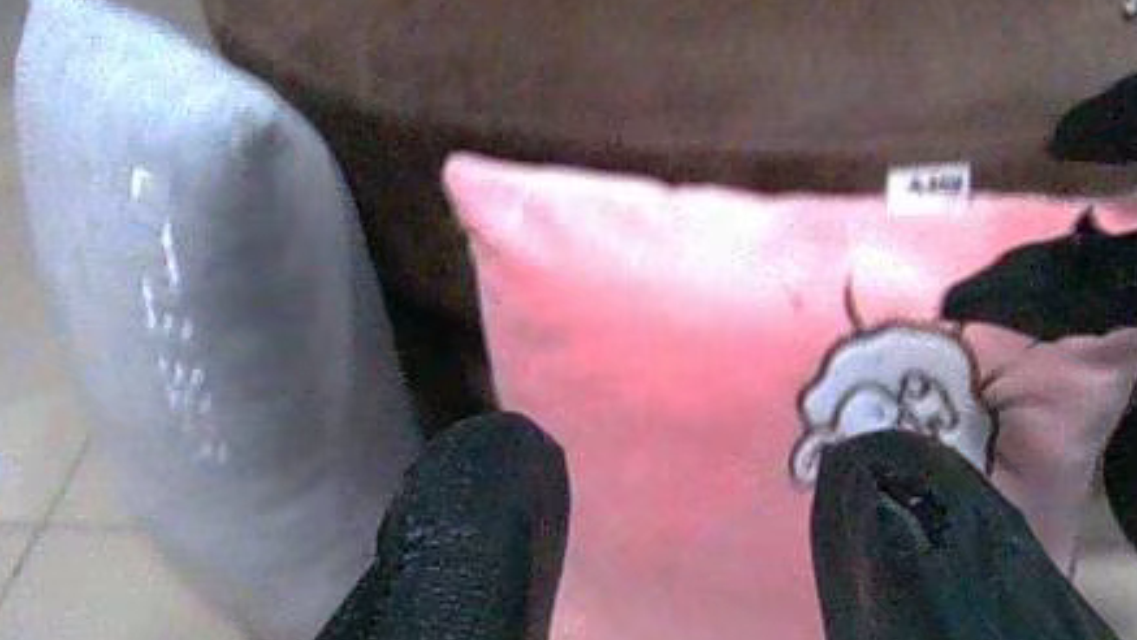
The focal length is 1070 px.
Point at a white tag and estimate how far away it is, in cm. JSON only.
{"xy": [917, 188], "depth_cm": 39.4}
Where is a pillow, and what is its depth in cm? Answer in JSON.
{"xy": [698, 336], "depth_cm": 40.6}
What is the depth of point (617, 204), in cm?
43.2
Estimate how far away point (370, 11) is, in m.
0.516
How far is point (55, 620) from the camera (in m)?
0.810
